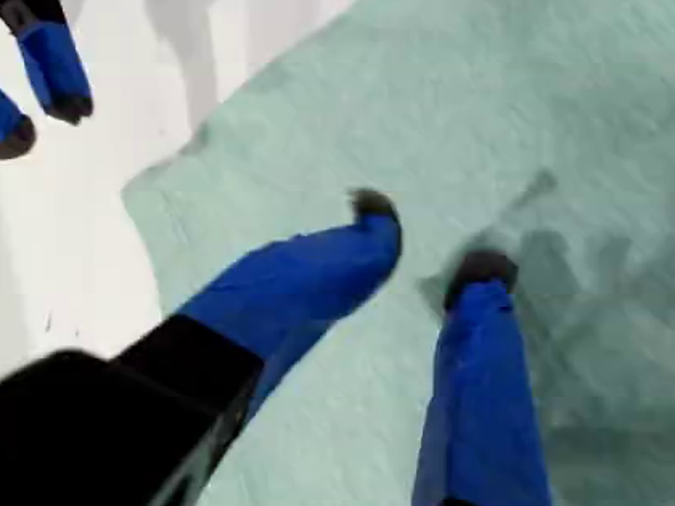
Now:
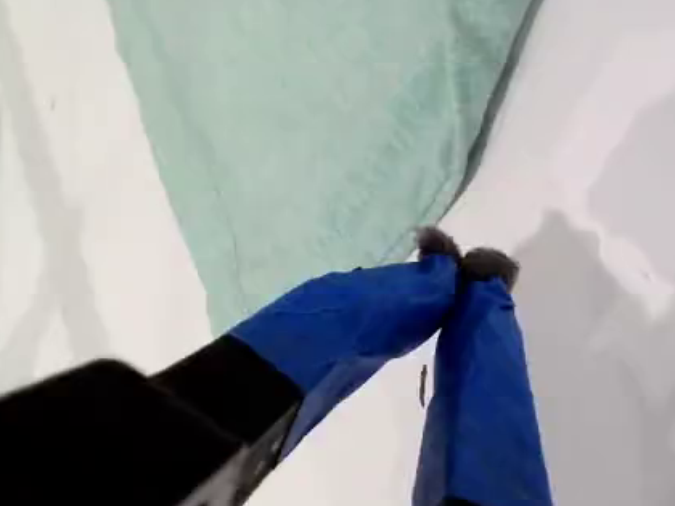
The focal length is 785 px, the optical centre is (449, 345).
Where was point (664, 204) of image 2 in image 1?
out of view
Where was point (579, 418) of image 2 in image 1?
out of view
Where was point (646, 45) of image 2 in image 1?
out of view
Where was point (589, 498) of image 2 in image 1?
out of view
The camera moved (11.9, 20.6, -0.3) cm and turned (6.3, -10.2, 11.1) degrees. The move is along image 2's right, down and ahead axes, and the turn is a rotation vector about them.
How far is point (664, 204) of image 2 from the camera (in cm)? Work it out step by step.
In image 1: out of view, so can't triangulate
Estimated depth ~ 19.9 cm
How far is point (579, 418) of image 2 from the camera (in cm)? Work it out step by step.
In image 1: out of view, so can't triangulate
Estimated depth ~ 21.4 cm
